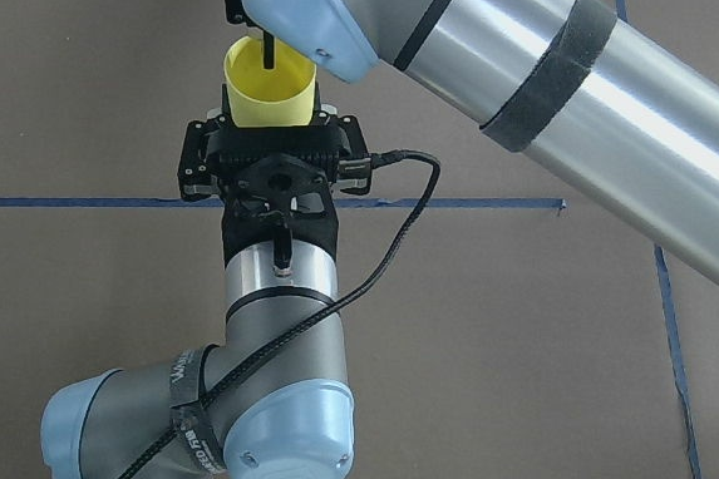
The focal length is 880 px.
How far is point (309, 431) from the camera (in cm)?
48.6
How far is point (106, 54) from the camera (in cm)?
96.6
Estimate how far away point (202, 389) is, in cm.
51.6
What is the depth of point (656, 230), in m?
0.42
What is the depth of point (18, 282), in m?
0.86
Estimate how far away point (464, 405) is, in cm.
82.4
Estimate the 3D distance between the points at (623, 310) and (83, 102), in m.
0.59
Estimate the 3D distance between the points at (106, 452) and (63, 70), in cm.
55.5
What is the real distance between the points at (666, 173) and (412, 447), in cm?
45.8
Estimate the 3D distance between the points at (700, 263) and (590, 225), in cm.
48.1
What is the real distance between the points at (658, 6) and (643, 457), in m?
0.52
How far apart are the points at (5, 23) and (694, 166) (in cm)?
80.1
